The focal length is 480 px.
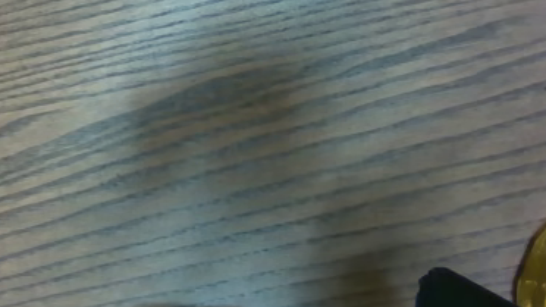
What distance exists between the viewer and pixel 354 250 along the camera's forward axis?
21.1 cm

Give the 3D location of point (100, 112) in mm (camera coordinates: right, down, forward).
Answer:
(-73, -17, 193)

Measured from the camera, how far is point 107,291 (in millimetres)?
211

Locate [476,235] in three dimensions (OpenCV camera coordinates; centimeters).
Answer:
(8.0, 3.3, 21.2)

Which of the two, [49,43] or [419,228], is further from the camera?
[419,228]

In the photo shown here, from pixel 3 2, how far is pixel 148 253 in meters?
0.125

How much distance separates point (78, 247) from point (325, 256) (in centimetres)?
10.8

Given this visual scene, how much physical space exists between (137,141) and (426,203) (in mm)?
121

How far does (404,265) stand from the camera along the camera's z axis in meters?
0.213

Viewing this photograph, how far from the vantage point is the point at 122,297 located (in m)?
0.212

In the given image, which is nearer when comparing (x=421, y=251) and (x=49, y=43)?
(x=49, y=43)

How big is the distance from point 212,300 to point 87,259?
59 millimetres

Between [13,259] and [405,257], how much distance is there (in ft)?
0.565

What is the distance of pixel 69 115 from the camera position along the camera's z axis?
0.193 metres

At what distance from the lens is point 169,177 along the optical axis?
0.658 feet

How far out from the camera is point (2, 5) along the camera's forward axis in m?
0.181

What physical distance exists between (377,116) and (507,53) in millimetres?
53

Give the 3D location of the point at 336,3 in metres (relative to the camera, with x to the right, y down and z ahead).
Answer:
(0.024, -0.059, 0.188)

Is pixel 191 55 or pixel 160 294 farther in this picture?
pixel 160 294

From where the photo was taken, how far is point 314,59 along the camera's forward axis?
0.632 ft

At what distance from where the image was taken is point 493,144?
20.3cm
